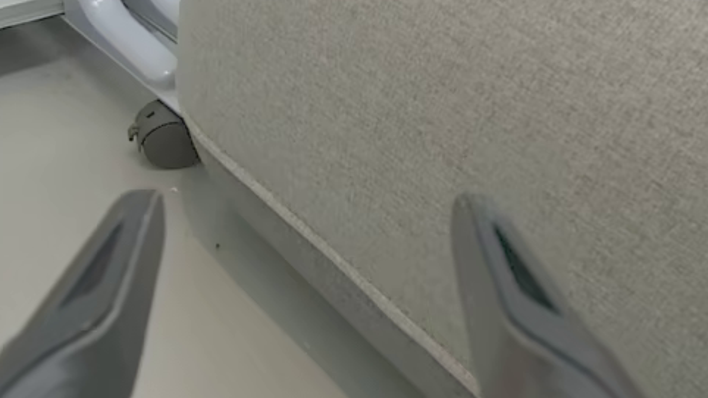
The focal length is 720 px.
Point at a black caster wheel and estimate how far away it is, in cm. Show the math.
Position in the image: (157, 132)
Edges: (138, 113), (190, 165)
Apparent size = √((190 - 138)² + (165 - 113)²) = 74 px
Actual size ≈ 6.2 cm
Distance from the camera = focal length · actual size / apparent size = 720 · 6.2 / 74 = 60.3 cm
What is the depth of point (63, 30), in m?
0.759
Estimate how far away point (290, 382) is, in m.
0.476
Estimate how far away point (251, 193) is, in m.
0.454
